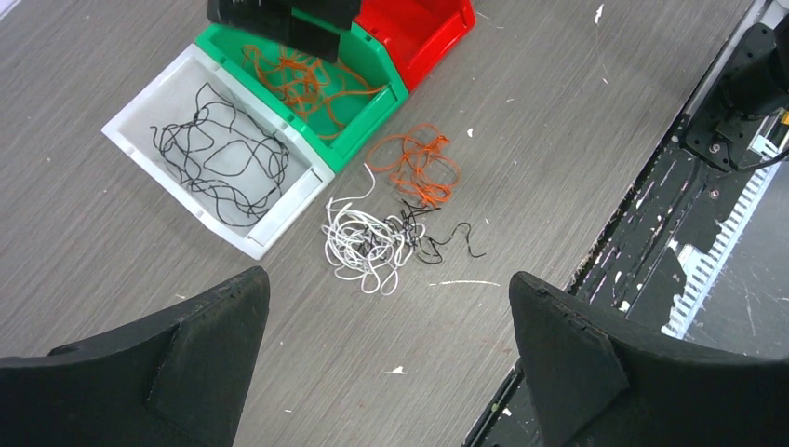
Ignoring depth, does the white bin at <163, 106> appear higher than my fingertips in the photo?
Yes
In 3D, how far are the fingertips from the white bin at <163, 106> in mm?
359
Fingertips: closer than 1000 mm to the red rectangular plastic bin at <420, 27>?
Yes
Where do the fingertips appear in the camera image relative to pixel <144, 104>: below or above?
Below
